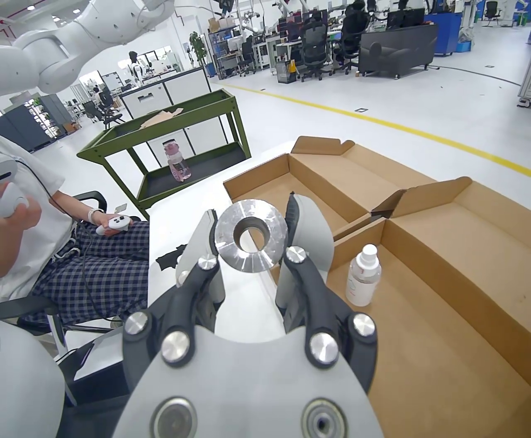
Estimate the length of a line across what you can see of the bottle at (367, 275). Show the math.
Physical size ~ 4.0 cm
Edge pixels: (348, 272), (380, 278)
Apparent size = sqrt((380 - 348)**2 + (278 - 272)**2) = 33 px
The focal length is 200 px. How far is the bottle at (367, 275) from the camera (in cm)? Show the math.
Depth = focal length * physical size / apparent size = 200 * 4.0 / 33 = 24.2 cm
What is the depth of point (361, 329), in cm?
6.6
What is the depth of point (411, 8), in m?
2.656
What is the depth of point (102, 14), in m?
0.406
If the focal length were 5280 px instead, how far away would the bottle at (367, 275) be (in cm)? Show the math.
Depth = focal length * physical size / apparent size = 5280 * 4.0 / 33 = 640.0 cm
